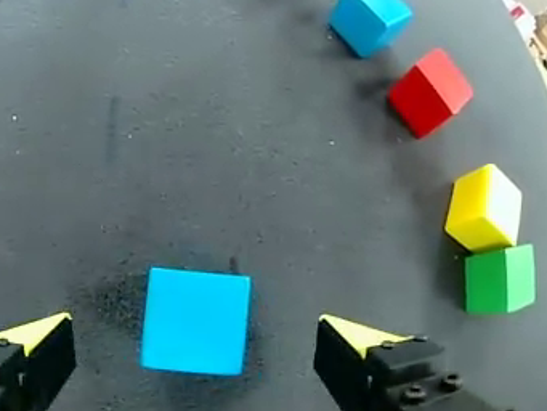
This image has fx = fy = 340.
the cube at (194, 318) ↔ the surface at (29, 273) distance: 7.2 centimetres.
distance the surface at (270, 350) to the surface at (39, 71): 16.3 centimetres.
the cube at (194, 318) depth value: 9.2 centimetres.
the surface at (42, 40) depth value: 12.7 centimetres.
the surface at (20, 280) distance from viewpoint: 10.2 centimetres.
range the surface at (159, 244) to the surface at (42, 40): 12.2 centimetres.
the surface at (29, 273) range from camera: 10.4 centimetres.
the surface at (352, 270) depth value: 14.1 centimetres.
